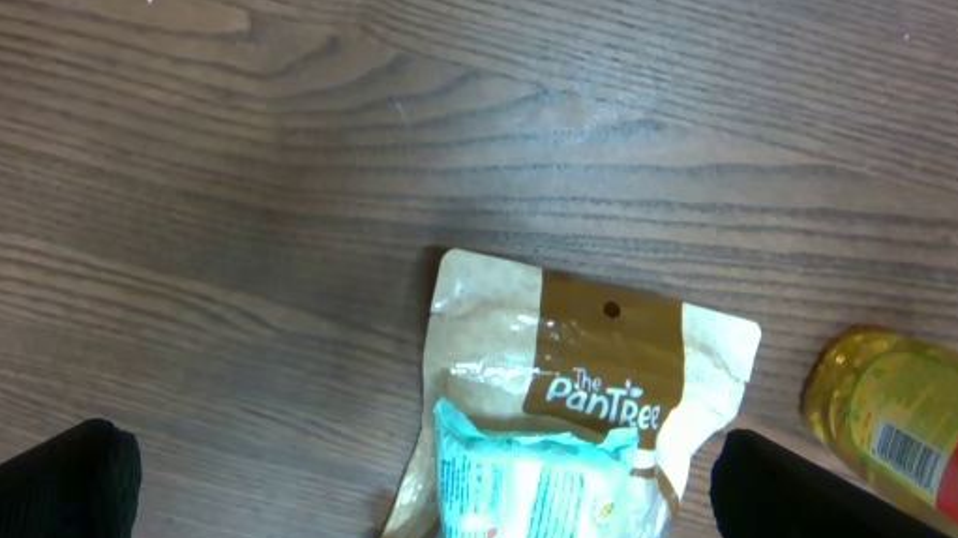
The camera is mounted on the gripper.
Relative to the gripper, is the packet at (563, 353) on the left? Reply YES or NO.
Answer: NO.
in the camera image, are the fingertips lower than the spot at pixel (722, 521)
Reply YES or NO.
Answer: NO.
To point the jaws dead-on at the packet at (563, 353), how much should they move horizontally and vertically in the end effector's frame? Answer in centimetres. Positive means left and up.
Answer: [-5.9, -7.5]
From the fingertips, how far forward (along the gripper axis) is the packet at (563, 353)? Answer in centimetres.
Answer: 12.9
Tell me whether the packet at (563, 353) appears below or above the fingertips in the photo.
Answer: Above.
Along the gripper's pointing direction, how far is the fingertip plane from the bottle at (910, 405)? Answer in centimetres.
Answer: 10.7
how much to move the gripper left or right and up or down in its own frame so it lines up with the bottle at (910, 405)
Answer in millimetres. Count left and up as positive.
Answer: [-187, -84]
